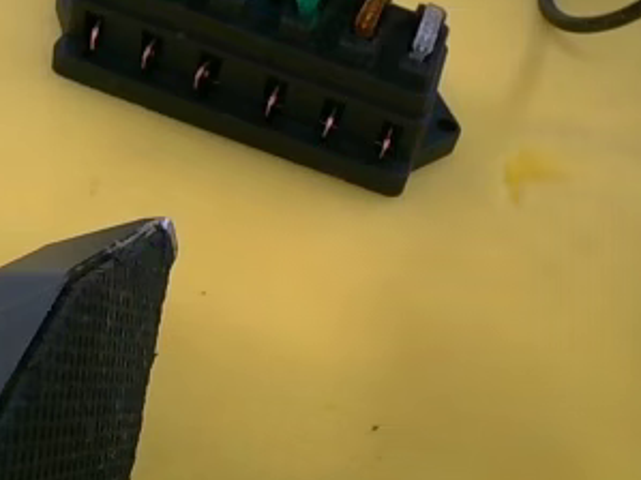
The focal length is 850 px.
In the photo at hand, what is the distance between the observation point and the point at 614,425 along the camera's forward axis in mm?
191

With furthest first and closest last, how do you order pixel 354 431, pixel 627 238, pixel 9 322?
pixel 627 238
pixel 354 431
pixel 9 322

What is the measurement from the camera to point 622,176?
0.834 ft

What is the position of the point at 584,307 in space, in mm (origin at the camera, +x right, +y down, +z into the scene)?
(67, 17, 213)

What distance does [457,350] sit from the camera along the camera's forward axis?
19.5 cm

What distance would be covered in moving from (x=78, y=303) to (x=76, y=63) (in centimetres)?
15.4

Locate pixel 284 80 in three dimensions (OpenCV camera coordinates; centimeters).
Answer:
(-0.9, -4.0, 21.0)

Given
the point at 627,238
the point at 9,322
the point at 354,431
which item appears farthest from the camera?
the point at 627,238

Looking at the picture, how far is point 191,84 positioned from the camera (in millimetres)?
216

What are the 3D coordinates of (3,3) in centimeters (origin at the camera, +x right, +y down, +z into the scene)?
(-9.0, -6.7, 24.0)

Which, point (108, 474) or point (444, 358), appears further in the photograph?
point (444, 358)

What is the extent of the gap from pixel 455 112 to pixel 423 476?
12.1 centimetres

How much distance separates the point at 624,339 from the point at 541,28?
137 millimetres

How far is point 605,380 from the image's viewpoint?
199 millimetres

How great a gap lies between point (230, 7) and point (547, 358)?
4.50 inches

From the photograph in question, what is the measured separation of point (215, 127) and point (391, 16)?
0.179ft

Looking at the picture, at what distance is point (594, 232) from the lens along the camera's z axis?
233 mm

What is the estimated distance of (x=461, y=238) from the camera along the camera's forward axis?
21.9 cm

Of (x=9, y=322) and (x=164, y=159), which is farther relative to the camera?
(x=164, y=159)

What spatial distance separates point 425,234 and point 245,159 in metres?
0.05

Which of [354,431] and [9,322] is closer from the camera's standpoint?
[9,322]

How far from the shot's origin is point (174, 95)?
21.4 centimetres

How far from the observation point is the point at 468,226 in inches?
8.77
